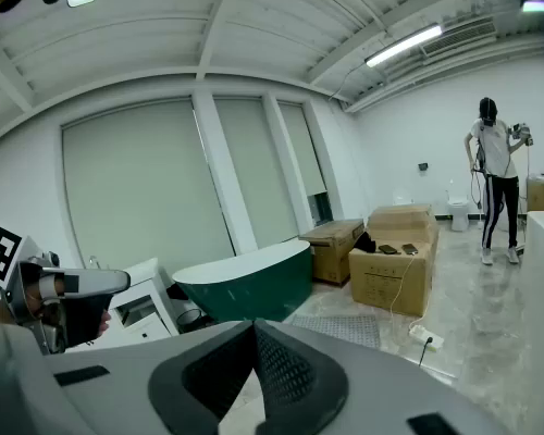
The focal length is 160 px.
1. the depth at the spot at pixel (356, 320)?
1.03 m
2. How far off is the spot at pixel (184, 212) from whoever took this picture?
1.58 m
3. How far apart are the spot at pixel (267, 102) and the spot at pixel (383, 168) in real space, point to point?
2.66 m
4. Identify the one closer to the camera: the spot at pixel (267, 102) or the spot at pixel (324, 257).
the spot at pixel (324, 257)
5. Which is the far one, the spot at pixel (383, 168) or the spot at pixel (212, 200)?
the spot at pixel (383, 168)
